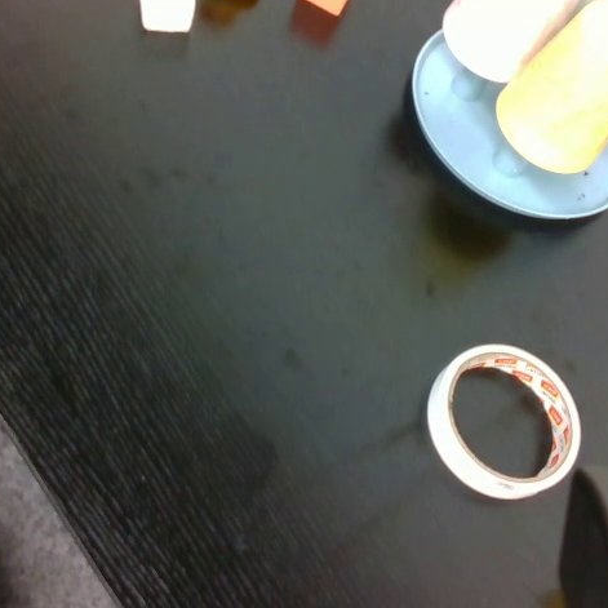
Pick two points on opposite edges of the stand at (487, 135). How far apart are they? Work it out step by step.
True span ≈ 16.5 cm
Endpoints: (410, 85), (603, 211)
Apparent span = √((603 - 410)² + (211 - 85)²) = 230 px
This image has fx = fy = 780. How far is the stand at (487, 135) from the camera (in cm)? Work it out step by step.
Depth = focal length · true span / apparent span = 780 · 16.5 / 230 = 56.0 cm
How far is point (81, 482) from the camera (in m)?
0.396
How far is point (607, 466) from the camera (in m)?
0.488
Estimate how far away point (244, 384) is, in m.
0.442
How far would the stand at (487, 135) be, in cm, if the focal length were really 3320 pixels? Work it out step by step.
Depth = focal length · true span / apparent span = 3320 · 16.5 / 230 = 238.2 cm
